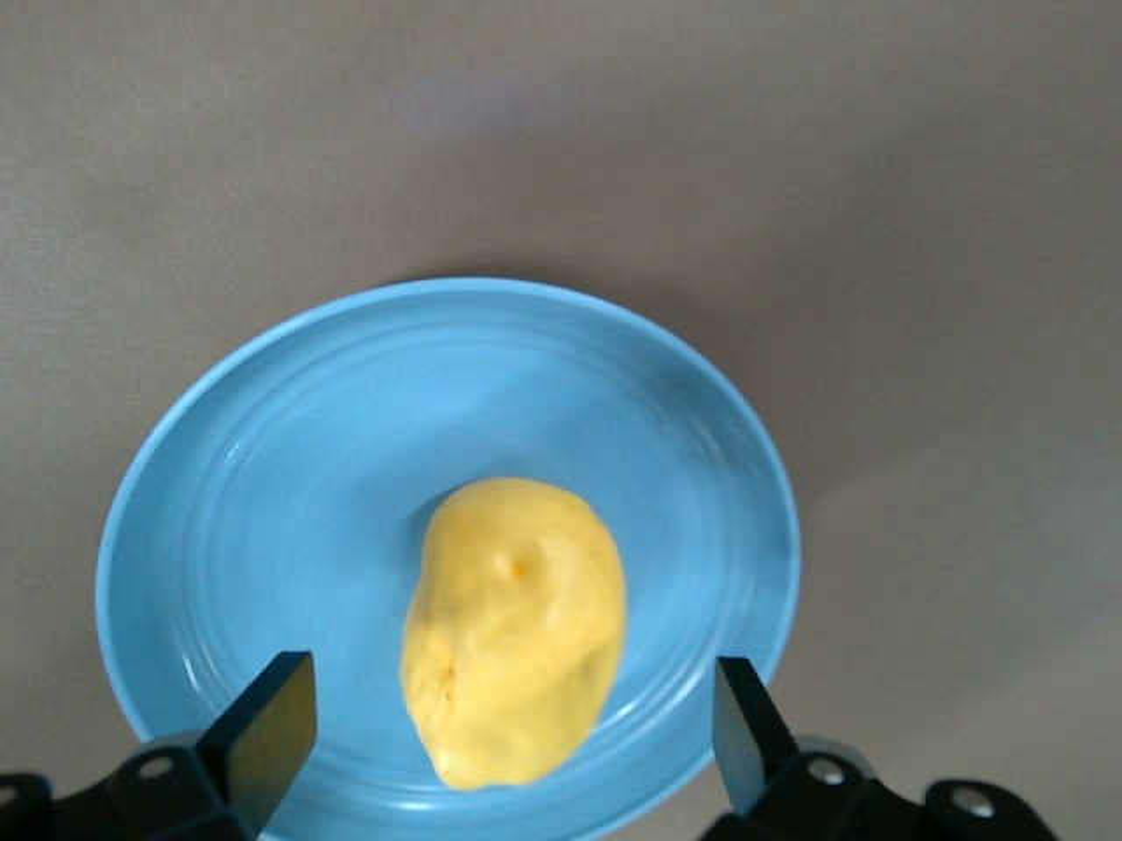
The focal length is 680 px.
Question: How far is the blue plate near (x=265, y=508) away from the potato near (x=512, y=633)?
[a] 8.1 cm
[b] 16.1 cm
[c] 32.1 cm
Answer: a

Question: If you measured the potato with a tape, what would you get along its longest side?
[a] 5.7 cm
[b] 8.7 cm
Answer: b

Question: Check whether the potato measures more than 4 cm from side to side.
[a] No
[b] Yes
Answer: b

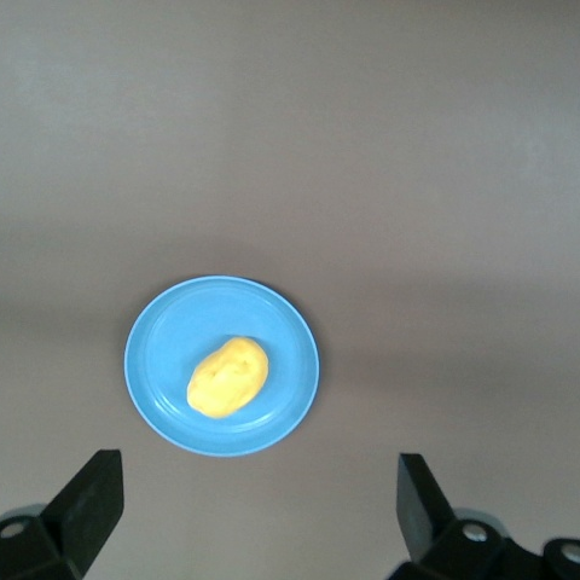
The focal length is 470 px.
Question: How far is the plate near (x=155, y=363) away from the potato near (x=226, y=375)?
[a] 16.6 cm
[b] 8.9 cm
[c] 4.8 cm
Answer: b

